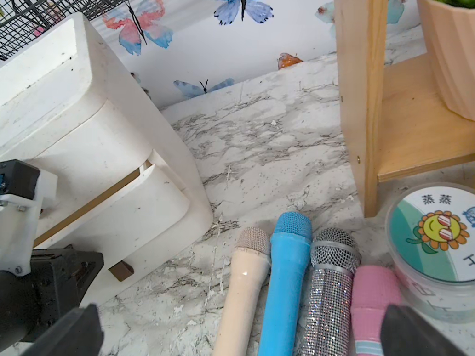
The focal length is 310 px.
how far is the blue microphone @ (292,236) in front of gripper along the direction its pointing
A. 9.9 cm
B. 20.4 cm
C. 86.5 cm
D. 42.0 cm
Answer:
B
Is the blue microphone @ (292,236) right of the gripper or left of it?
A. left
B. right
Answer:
B
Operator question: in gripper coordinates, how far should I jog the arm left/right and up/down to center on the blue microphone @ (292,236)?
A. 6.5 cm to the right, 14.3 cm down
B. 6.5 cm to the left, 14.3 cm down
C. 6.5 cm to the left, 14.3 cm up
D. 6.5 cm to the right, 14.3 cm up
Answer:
A
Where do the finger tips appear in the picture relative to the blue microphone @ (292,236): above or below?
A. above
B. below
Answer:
B
